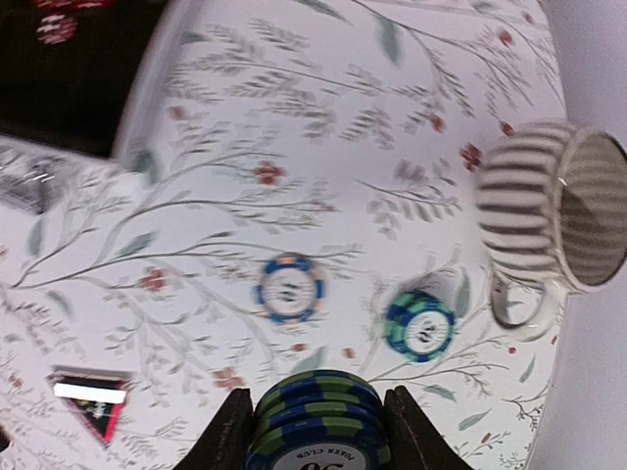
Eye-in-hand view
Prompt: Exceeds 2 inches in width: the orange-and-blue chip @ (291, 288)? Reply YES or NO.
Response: NO

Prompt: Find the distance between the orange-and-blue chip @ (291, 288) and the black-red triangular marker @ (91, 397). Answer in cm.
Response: 16.3 centimetres

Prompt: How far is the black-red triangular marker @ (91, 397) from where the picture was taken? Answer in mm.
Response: 174 millimetres

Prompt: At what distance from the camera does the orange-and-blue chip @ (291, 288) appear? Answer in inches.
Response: 7.3 inches

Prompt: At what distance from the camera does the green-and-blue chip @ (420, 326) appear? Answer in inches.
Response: 7.1 inches

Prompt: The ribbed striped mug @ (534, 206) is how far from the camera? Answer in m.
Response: 0.130 metres

